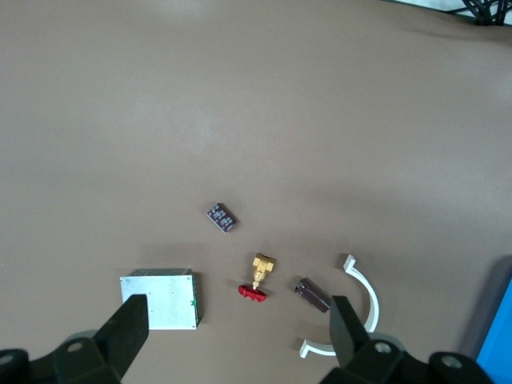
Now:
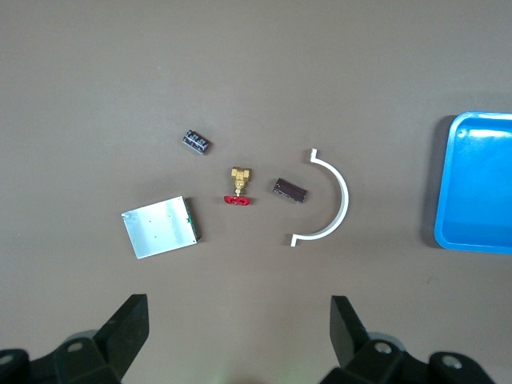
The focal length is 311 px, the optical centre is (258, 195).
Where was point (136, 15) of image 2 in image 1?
[187, 62]
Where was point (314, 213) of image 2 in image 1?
hidden
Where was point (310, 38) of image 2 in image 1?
[377, 134]
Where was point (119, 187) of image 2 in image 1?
[124, 243]
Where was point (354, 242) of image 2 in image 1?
hidden
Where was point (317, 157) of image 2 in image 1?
[353, 267]
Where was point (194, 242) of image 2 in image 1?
[193, 327]
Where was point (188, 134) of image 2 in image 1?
[215, 209]
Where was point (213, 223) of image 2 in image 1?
[219, 307]
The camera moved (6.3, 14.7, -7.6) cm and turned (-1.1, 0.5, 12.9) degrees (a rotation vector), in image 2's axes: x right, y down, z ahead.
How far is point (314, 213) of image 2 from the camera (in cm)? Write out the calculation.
In image 1: hidden, so can't triangulate
Depth ~ 63.4 cm
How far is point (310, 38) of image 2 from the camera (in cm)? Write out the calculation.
In image 1: (377, 134)
Lens distortion: small
With the camera's turn undone = (377, 134) rotated by (1.1, -0.5, -12.9) degrees = (357, 103)
Shift in y = 103 - 38 = 65 px
Pixels from centre = 103 - 195 = -92 px
Depth = (focal length * move down - pixels from centre * move ahead) / shift = (311 * 14.7 - (-92) * (-7.6)) / 65 = (4571.7 - 699.2) / 65 = 3872.5 / 65 = 59.6 cm
